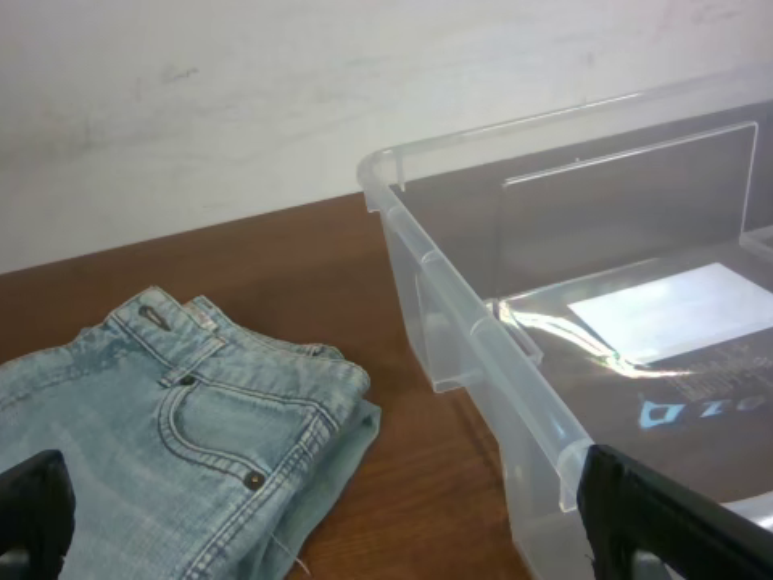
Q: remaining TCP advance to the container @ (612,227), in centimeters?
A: around 30.0 centimeters
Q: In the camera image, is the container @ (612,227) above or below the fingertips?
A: above
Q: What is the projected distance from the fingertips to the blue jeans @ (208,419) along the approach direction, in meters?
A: around 0.167 meters
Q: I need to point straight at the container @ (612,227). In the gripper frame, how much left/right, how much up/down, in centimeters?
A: 21.0 centimeters to the right; 5.6 centimeters down
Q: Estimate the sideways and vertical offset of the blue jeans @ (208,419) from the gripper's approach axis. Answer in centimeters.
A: 7.0 centimeters to the left; 12.7 centimeters down
